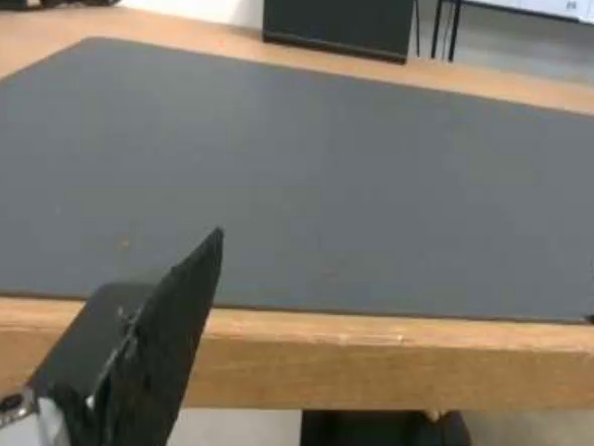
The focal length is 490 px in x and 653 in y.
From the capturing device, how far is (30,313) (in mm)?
202

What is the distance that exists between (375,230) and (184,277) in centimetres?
17.1

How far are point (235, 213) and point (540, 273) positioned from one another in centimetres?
16.5

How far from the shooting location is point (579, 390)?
21.9 centimetres

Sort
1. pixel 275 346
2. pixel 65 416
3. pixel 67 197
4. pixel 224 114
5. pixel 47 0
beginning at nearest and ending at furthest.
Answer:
pixel 65 416 < pixel 275 346 < pixel 67 197 < pixel 224 114 < pixel 47 0

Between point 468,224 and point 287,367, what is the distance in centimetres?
13.8

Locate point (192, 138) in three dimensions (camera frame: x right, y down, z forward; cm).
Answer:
(-6.8, -4.2, 34.6)

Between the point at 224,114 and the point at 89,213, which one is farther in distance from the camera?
the point at 224,114

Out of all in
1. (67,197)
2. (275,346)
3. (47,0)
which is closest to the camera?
(275,346)

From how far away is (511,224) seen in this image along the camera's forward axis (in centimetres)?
29.0

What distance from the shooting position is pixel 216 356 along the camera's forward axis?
20.9 cm

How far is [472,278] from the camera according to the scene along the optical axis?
0.239 meters

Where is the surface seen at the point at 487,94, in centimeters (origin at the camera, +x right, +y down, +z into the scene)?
(24.2, -12.3, 60.1)

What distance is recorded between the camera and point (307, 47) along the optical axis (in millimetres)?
695

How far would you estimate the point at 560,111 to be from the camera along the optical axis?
0.562 meters

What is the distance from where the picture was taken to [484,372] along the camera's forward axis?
21.3 cm

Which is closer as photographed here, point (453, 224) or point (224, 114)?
point (453, 224)

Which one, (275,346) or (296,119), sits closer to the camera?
(275,346)

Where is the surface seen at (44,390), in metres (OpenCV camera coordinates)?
(-0.040, 0.020, 0.083)

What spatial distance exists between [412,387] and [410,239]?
7.0cm

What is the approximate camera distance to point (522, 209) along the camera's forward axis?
30.9 cm

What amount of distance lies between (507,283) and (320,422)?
1035 mm

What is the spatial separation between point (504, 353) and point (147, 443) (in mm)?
166
